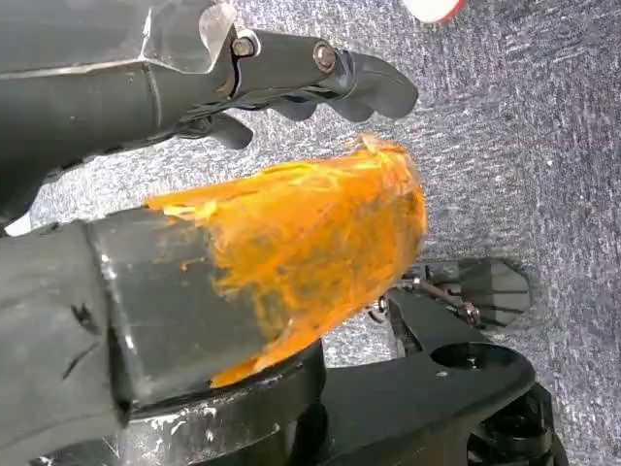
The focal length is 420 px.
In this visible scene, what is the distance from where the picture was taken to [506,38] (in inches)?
20.89

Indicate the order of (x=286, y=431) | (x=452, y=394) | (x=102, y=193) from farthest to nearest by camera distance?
1. (x=102, y=193)
2. (x=452, y=394)
3. (x=286, y=431)

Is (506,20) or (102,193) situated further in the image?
(102,193)

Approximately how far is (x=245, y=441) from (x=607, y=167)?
1.764ft

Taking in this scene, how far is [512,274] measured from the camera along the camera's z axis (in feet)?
1.795

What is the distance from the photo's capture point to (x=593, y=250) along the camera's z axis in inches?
19.92

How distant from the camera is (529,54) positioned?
52.0cm

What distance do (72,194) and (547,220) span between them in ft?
3.572

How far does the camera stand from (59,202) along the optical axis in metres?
1.119

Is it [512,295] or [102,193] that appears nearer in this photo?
[512,295]

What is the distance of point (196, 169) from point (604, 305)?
28.00 inches

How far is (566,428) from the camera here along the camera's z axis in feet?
1.774

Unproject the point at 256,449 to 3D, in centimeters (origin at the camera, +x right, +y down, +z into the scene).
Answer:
(-1.7, 6.9, 13.2)

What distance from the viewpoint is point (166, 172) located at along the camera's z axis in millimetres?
887

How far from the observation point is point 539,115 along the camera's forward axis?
1.711 ft

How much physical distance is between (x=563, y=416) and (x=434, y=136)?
1.342 feet

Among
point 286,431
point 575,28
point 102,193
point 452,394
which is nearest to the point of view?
point 286,431

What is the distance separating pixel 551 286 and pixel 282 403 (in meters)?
0.508

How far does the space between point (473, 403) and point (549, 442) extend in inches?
2.38

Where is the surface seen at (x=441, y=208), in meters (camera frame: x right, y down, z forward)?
(0.185, -0.035, 0.595)

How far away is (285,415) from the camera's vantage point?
0.138 m

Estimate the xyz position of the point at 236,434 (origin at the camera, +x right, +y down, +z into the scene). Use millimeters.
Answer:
(-23, 61, 125)
